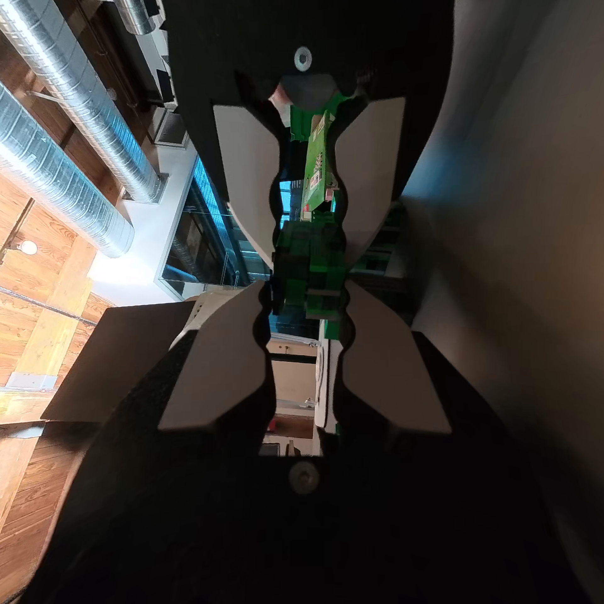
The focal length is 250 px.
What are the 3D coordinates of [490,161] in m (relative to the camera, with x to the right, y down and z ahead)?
(0.073, -0.054, 0.097)

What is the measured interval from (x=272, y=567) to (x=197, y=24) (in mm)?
137

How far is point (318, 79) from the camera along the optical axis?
0.354ft

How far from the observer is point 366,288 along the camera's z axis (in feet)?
0.520

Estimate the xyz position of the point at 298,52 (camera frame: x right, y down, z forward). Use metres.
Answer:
(-0.001, -0.082, 0.083)

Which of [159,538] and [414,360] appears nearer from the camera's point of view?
[159,538]

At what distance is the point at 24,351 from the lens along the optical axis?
2.490m

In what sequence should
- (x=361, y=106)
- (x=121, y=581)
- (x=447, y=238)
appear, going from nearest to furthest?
1. (x=121, y=581)
2. (x=361, y=106)
3. (x=447, y=238)

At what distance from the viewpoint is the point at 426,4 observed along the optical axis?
0.075 m

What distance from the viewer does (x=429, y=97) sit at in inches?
3.60

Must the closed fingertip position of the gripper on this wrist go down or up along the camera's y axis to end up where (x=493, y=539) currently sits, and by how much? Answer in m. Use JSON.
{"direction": "down", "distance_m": 0.049}

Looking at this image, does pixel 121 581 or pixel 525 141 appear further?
pixel 525 141

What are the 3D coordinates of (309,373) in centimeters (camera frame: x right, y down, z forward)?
(10.8, 109.2, 388.2)

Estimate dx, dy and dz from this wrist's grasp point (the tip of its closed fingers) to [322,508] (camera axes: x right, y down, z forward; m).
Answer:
(0.003, 0.046, -0.098)

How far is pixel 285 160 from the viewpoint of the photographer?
11.2 cm

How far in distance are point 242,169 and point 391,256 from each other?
12.9 cm

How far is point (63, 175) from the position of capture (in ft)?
6.869

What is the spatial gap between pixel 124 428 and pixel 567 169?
132mm

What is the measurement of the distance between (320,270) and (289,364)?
12.927 feet

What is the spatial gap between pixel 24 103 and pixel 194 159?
1736 millimetres

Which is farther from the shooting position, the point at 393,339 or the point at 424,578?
the point at 393,339

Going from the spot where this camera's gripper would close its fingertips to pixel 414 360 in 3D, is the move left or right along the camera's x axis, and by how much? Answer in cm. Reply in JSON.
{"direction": "right", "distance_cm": 3.6}

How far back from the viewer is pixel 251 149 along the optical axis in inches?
4.24

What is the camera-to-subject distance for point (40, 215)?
8.377 ft

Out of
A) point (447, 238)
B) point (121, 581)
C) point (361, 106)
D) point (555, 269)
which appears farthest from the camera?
point (447, 238)

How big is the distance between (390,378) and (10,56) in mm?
3767

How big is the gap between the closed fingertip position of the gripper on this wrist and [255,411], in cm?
8.5
